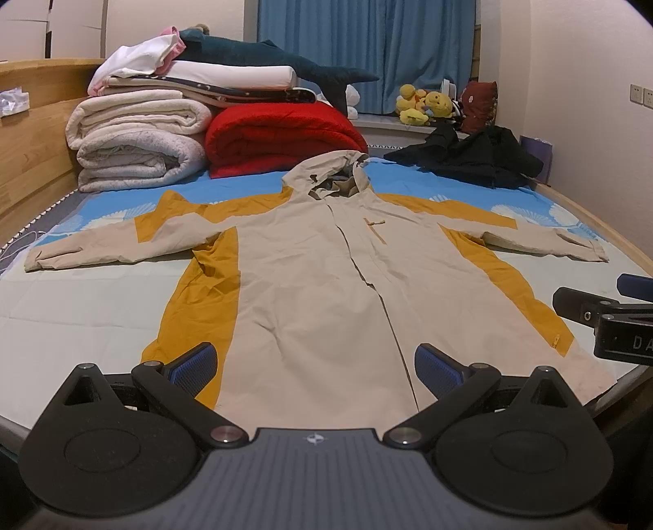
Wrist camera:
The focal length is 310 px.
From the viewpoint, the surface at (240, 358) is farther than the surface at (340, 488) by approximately 303 mm.
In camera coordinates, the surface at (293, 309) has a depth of 424 mm.
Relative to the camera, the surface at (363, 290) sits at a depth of 460 mm.
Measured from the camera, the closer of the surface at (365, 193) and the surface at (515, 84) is the surface at (365, 193).
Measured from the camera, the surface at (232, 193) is 876 mm away.
